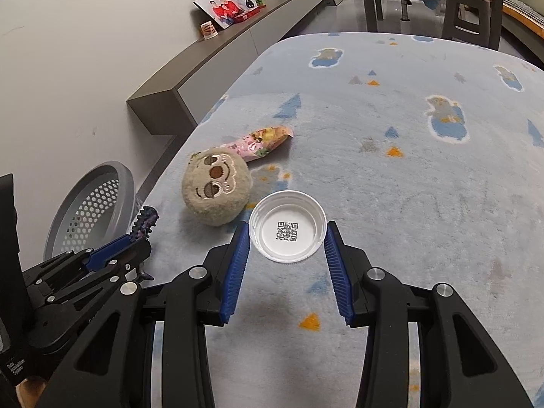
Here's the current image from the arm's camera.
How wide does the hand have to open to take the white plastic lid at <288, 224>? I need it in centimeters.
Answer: 4 cm
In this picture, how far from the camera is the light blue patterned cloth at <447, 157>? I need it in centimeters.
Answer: 20 cm
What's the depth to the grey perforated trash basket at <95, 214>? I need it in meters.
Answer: 0.37 m
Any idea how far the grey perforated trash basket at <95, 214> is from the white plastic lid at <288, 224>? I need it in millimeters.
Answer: 471 mm
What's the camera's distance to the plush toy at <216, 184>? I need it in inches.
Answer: 8 in
